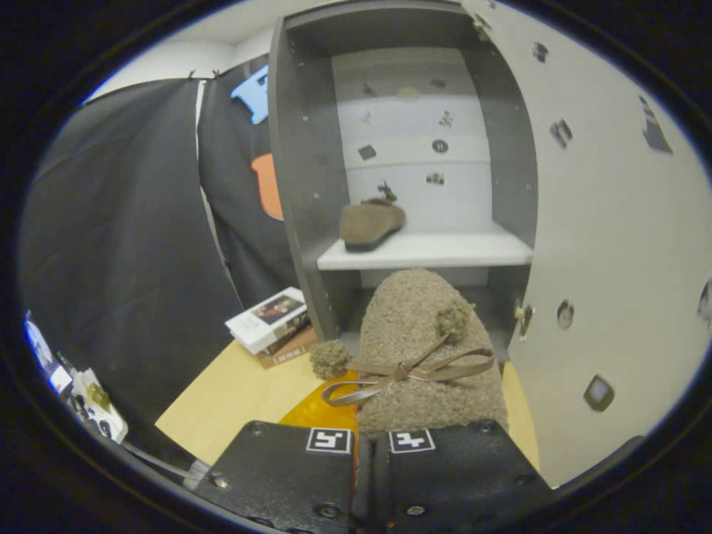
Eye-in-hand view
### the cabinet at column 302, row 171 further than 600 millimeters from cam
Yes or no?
No.

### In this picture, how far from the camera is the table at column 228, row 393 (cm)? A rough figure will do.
51 centimeters.

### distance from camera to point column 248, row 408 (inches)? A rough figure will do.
18 inches.

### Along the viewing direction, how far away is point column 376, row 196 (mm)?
587 millimeters.

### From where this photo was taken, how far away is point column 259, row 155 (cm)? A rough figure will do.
77 centimeters.

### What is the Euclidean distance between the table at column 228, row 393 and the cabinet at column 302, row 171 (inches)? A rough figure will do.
25 inches.

